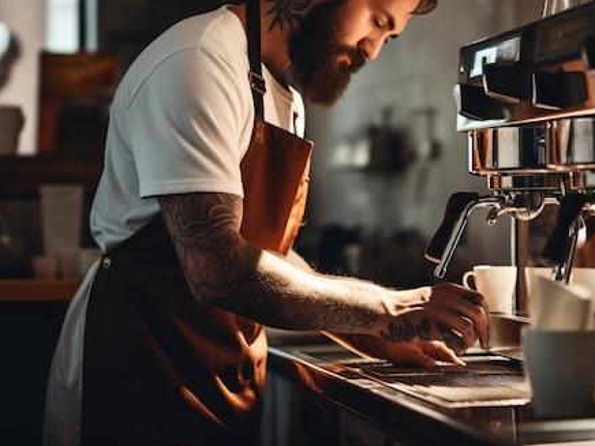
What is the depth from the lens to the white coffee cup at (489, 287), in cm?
175.9
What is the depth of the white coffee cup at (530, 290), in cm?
180.5
